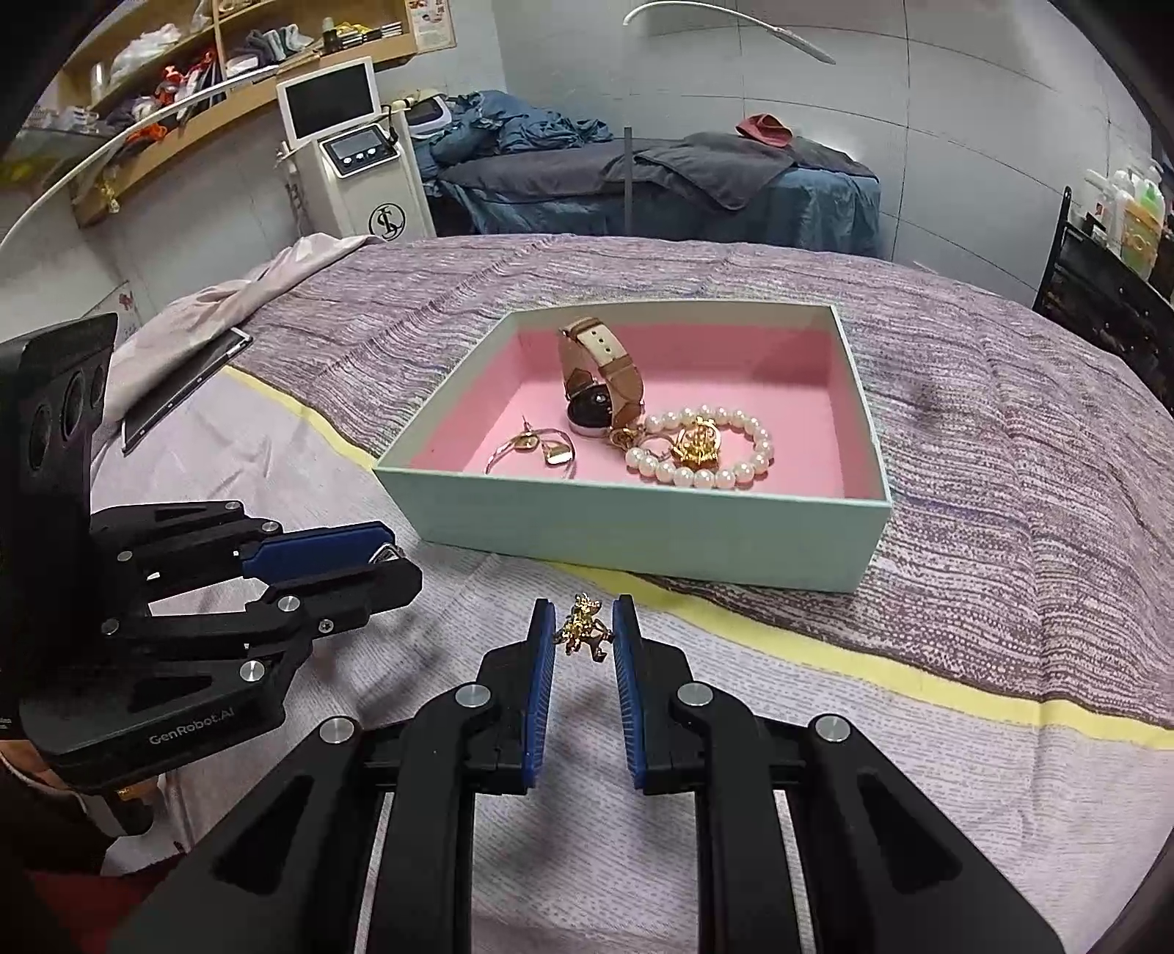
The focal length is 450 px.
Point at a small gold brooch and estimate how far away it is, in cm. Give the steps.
Location: (583, 623)
Edge pixels: (577, 652), (602, 602)
Apparent span = √((602 − 577)² + (652 − 602)²) = 56 px
True span ≈ 1.6 cm
Depth = focal length × true span / apparent span = 450 × 1.6 / 56 = 12.9 cm
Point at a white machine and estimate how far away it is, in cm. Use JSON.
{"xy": [360, 162], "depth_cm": 98.7}
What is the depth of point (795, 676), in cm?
13.2
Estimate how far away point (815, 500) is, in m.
0.119
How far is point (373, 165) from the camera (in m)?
1.020
